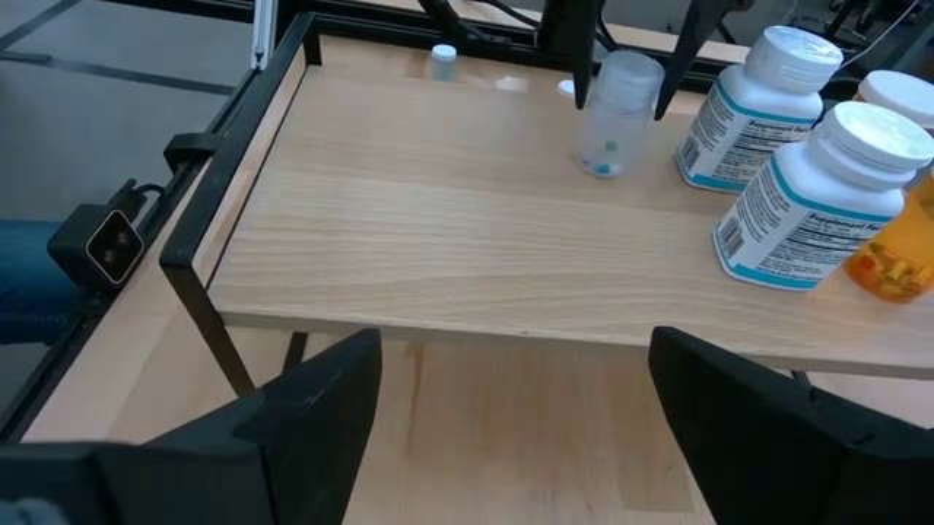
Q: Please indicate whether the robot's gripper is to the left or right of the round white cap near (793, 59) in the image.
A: left
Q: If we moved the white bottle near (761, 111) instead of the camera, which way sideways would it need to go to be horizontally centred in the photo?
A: left
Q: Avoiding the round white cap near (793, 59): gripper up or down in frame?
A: down
